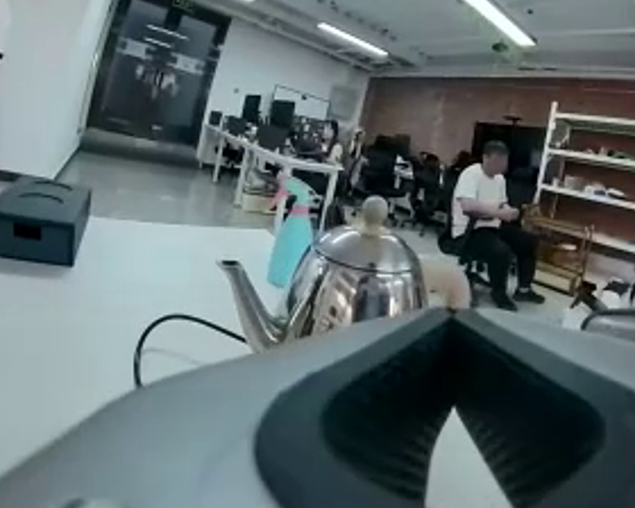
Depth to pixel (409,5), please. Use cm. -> Somewhere near 327.0 cm.
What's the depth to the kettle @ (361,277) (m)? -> 0.271 m or so.
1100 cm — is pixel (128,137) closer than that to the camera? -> Yes.
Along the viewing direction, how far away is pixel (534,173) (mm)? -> 3390 mm from the camera.
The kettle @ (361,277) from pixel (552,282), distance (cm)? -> It's about 345.6 cm.
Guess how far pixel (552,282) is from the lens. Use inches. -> That's 115.0 in.
